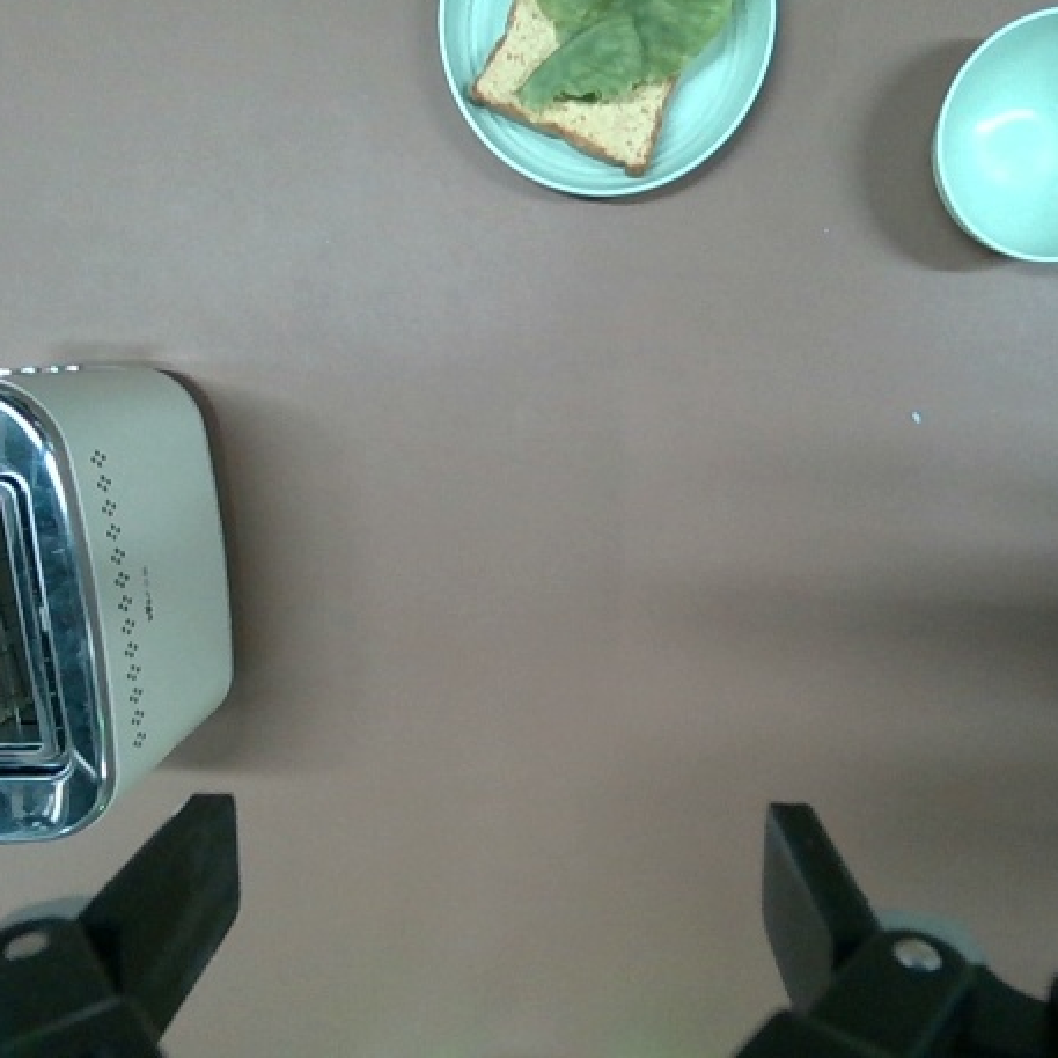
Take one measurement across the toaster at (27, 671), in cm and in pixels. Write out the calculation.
Physical span ≈ 25.0 cm
Edges: (5, 370), (40, 838)
Span in pixels = √((40 − 5)² + (838 − 370)²) = 469 px
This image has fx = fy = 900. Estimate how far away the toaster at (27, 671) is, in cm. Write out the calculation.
Distance from the camera = focal length × physical span / span in pixels = 900 × 25.0 / 469 = 48.0 cm
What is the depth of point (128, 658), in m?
0.48
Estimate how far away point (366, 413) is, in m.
0.60
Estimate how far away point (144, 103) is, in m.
0.57
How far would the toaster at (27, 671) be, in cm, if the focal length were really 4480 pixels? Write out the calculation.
Distance from the camera = focal length × physical span / span in pixels = 4480 × 25.0 / 469 = 238.8 cm
